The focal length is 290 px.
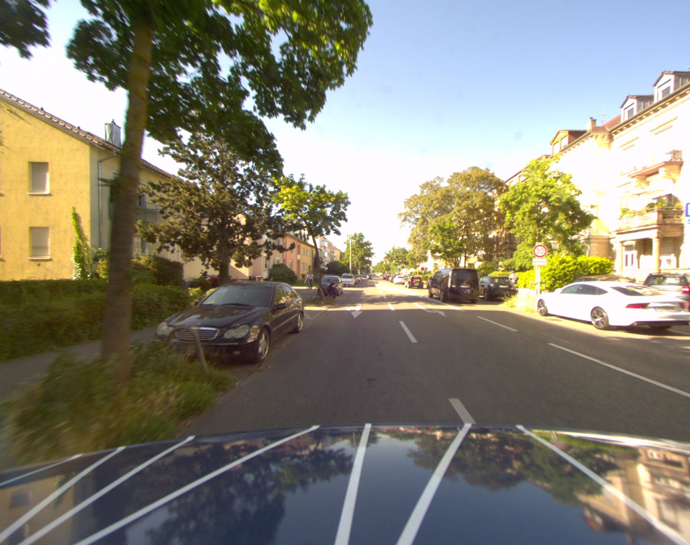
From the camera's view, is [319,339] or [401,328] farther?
[401,328]

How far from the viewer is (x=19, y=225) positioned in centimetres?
1568

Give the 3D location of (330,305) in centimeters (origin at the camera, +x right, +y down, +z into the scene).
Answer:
(-68, 172, 1566)

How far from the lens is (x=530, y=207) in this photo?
1194cm

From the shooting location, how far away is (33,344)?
609cm

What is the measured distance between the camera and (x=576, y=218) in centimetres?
1181

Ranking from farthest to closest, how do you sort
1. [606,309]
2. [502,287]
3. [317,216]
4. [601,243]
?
[601,243]
[502,287]
[317,216]
[606,309]

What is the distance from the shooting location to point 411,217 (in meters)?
40.2

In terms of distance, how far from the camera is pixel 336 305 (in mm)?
16138

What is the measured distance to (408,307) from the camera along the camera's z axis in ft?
48.1

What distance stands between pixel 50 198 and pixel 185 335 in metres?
16.4

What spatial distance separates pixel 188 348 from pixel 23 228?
17.8 meters

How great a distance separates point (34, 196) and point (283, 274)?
2396 centimetres

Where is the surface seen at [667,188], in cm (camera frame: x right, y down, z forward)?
(2107, -549, 1758)

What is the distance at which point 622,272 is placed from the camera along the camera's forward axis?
19182mm

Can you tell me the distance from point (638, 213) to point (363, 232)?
39.5 m

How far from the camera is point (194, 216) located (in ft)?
51.5

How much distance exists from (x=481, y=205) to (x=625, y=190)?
1235cm

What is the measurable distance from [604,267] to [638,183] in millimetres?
6666

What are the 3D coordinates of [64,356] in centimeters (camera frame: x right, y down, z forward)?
(-546, 166, 626)

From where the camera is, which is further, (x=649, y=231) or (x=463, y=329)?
(x=649, y=231)

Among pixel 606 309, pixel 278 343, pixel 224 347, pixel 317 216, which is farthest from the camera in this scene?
pixel 317 216

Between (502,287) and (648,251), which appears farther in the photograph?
(648,251)
